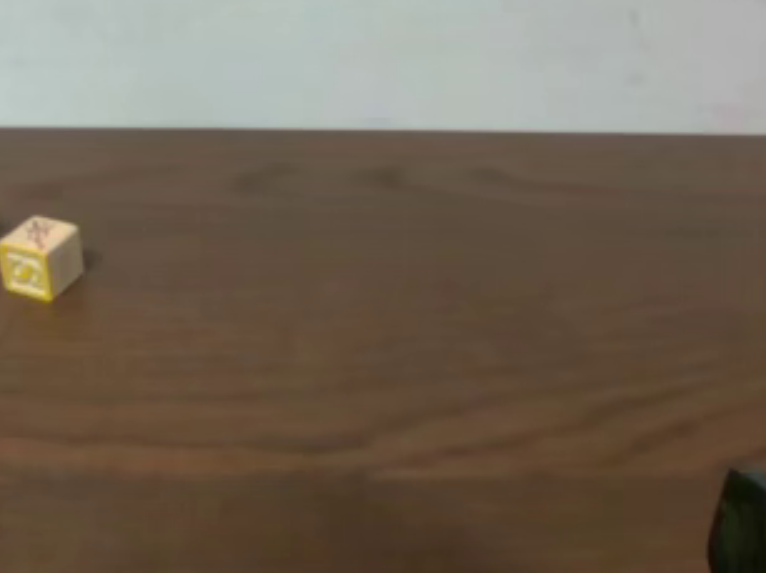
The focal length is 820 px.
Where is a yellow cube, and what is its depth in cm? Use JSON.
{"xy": [38, 248], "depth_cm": 40.7}
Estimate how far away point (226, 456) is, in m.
0.327
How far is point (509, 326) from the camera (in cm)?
41.0
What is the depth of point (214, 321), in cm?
40.6
